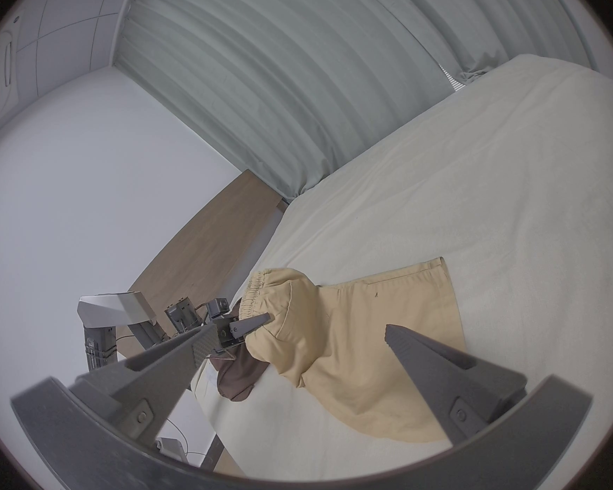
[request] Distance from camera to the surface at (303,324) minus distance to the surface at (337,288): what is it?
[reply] roughly -0.078 m
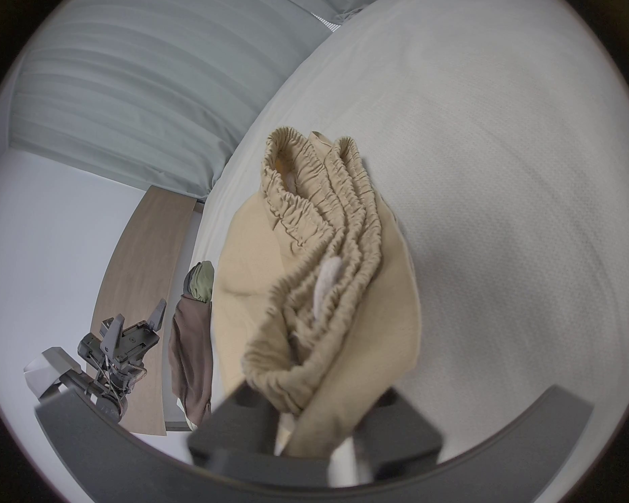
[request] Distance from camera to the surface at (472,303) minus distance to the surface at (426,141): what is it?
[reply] roughly -0.032 m
